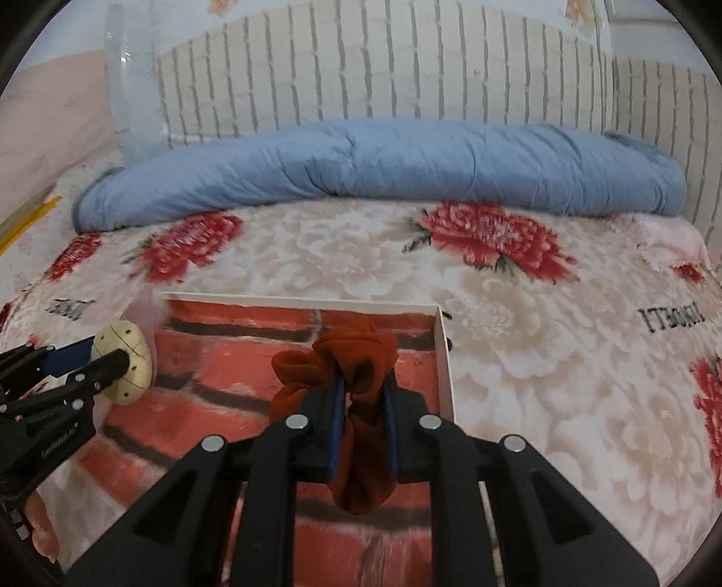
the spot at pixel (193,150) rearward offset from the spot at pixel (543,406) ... 42.4 cm
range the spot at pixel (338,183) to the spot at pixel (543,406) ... 50.5 cm
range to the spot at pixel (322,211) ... 51.0 cm
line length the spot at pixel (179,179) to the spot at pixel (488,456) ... 75.3 cm
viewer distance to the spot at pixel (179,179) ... 53.3 cm
